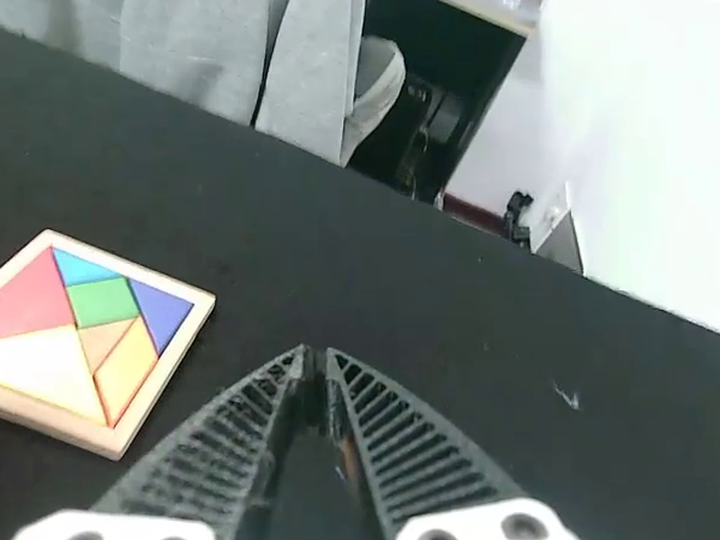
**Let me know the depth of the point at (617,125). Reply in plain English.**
Around 1660mm.

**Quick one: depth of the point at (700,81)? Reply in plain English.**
About 1302mm from the camera.

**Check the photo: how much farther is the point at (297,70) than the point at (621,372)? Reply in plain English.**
That's about 301mm.

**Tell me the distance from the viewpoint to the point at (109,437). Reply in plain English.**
I'd say 275mm.

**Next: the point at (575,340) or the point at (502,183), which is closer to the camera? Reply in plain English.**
I'd say the point at (575,340).

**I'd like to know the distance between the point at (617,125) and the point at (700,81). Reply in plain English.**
approx 360mm

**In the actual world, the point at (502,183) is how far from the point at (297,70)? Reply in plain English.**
They're about 1797mm apart.

